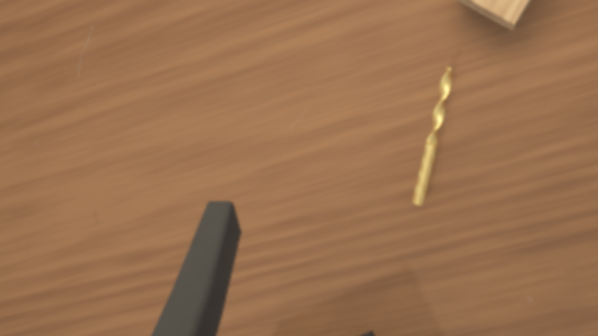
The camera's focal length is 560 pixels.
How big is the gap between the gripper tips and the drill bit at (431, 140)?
About 10.2 centimeters.

